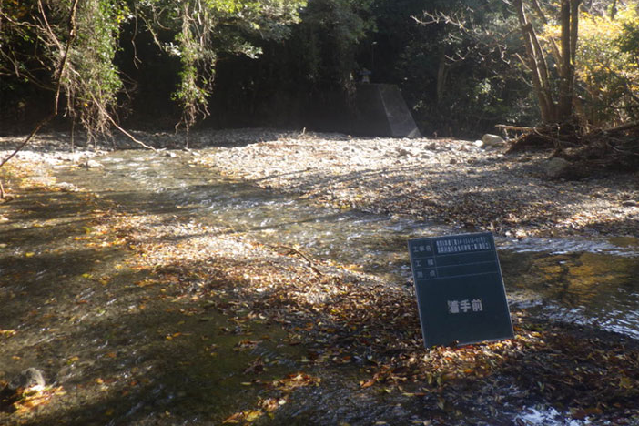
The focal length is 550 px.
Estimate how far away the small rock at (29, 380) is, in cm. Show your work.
Edge pixels: (8, 384), (45, 382)
Physical size ≈ 21.5 cm
Size in the image = sqrt((45 - 8)^2 + (384 - 382)^2) = 37 px
Depth = focal length * physical size / size in the image = 550 * 21.5 / 37 = 319.6 cm
